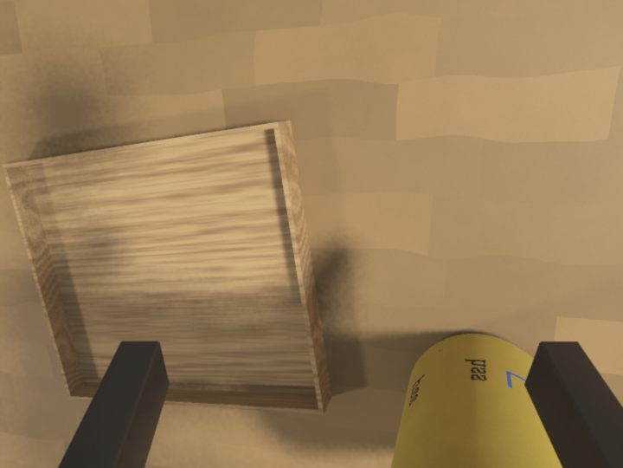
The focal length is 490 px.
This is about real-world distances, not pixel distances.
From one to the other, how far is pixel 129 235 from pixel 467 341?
0.190 metres

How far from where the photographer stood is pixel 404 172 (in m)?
0.223

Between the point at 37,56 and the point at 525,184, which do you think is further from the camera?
the point at 37,56

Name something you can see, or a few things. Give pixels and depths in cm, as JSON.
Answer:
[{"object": "tray", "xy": [180, 266], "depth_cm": 27.1}]

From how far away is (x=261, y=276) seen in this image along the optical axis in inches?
10.11

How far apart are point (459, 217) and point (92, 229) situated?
20.5cm

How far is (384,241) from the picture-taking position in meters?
0.235

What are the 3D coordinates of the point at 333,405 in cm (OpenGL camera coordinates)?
(1.2, -9.4, -26.7)

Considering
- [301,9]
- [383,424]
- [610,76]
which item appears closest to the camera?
[610,76]

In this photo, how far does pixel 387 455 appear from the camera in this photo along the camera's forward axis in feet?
0.870

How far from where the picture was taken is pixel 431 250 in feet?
0.751

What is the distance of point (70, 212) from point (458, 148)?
0.720 ft

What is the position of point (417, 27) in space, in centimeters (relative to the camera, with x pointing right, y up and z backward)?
(4.5, 8.8, -20.6)

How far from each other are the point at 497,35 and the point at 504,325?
0.128 meters

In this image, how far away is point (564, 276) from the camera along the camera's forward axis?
21.4cm

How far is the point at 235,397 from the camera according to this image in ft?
0.902

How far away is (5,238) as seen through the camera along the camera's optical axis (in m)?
0.310

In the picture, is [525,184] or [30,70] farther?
[30,70]
